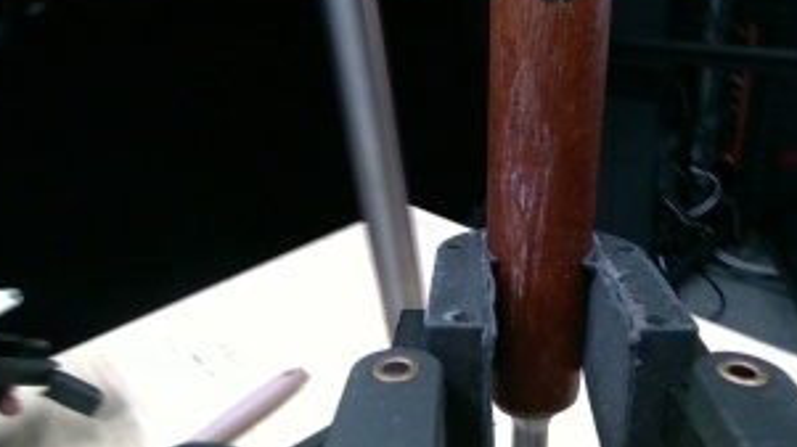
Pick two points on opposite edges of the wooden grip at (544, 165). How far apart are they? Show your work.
True span ≈ 1.7 cm
Opposite edges: (487, 164), (595, 167)
Span in pixels = √((595 − 487)² + (167 − 164)²) = 108 px
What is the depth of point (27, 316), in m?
1.024
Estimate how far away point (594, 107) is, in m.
0.084
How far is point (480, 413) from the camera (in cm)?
7.5
